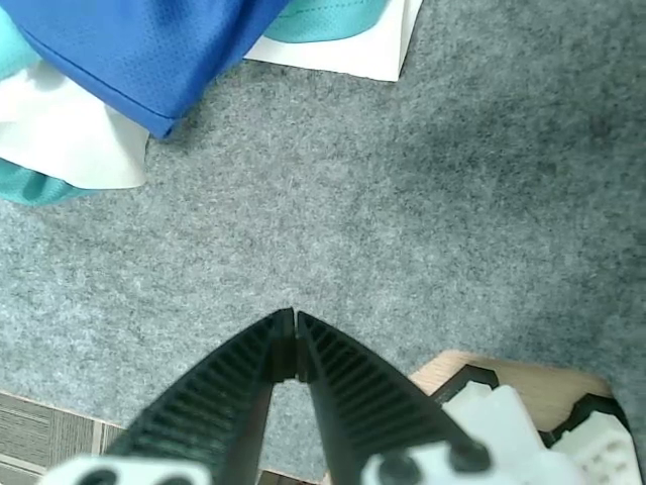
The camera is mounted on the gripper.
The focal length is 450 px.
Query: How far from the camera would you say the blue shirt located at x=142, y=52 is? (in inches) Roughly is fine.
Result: 5
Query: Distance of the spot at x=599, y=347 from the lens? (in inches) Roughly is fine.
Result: 8
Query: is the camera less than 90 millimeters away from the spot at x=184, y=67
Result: No
